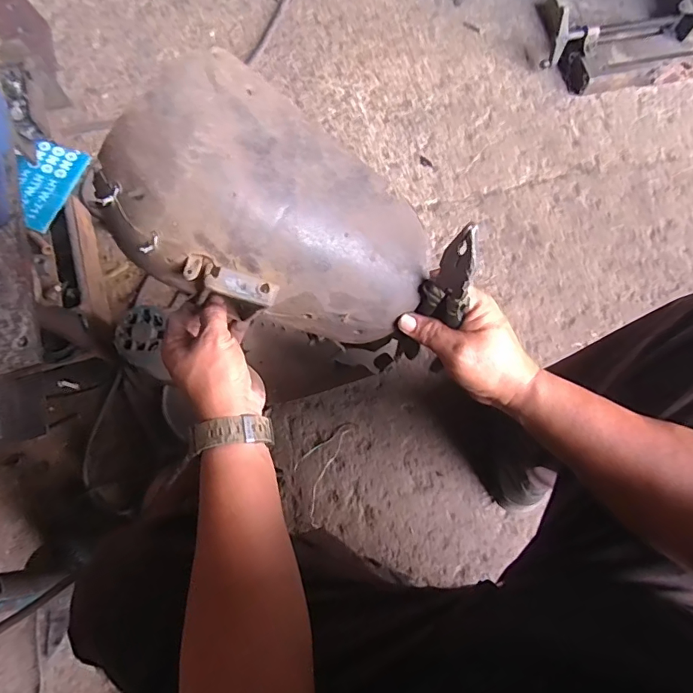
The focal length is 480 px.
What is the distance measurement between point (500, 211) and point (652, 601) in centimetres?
78.8

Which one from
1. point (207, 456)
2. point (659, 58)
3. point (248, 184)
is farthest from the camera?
point (659, 58)

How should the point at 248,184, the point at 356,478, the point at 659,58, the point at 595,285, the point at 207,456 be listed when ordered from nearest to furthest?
1. the point at 248,184
2. the point at 207,456
3. the point at 356,478
4. the point at 595,285
5. the point at 659,58

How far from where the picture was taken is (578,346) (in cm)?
90.6

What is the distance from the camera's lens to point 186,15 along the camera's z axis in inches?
46.32

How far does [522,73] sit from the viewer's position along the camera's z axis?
43.21 inches

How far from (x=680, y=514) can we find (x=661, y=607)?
10.4cm

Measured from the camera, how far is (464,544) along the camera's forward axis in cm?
81.3

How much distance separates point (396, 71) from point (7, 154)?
2.671ft

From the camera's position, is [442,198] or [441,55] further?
[441,55]

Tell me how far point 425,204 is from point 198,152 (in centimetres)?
74.2

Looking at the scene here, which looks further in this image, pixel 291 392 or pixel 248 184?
pixel 291 392

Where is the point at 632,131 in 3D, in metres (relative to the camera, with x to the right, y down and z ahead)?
(0.636, -0.475, 1.048)

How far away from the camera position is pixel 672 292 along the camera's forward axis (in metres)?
0.937

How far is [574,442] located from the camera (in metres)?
0.391

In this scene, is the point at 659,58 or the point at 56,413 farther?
the point at 659,58

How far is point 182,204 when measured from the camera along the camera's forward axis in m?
0.343

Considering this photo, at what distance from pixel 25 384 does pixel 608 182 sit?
3.719 feet

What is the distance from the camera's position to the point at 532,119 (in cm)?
105.4

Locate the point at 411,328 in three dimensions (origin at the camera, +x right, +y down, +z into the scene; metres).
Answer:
(0.058, -0.015, 0.421)

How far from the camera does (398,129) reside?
106.4 cm

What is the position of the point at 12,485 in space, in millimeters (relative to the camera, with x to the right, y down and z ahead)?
(-593, 249, 854)

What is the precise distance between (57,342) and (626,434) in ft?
2.694
